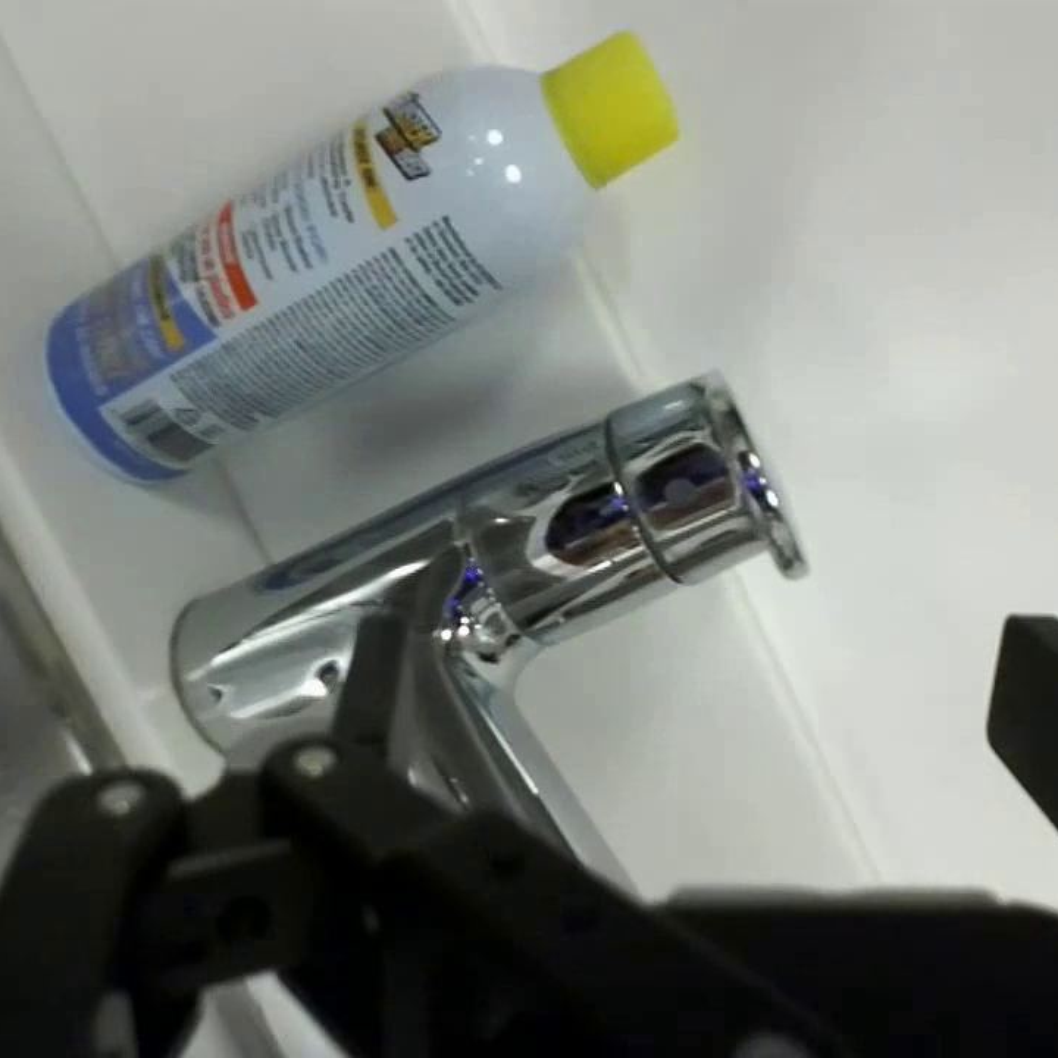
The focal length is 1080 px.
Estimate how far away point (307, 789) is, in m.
0.110
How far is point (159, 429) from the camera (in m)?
0.328
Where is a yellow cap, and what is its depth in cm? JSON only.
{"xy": [612, 110], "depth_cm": 28.7}
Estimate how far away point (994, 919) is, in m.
0.094
